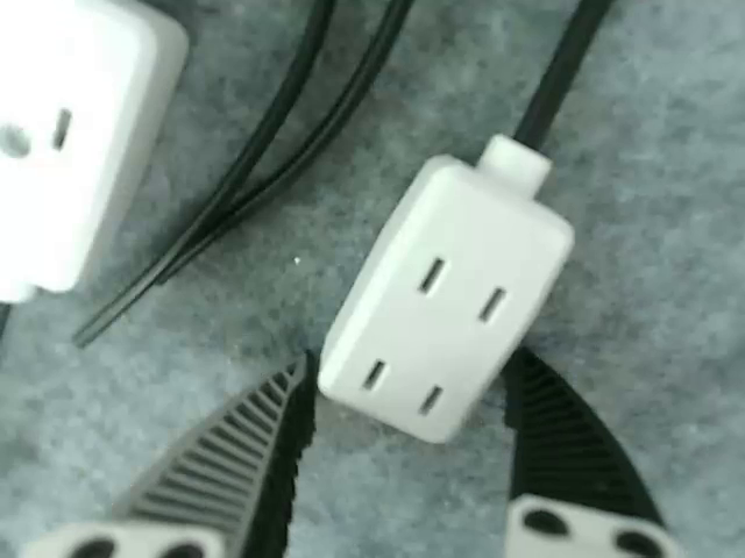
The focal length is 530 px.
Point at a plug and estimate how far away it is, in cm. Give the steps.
Position in the image: (459, 273)
Edge pixels: (380, 419), (526, 149)
Size in pixels = √((526 − 380)² + (419 − 149)²) = 307 px
Real size ≈ 5.9 cm
Depth = focal length × real size ÷ size in pixels = 530 × 5.9 ÷ 307 = 10.2 cm
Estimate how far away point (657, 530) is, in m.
0.073
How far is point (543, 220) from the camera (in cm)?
9.4
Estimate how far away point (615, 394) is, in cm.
12.8
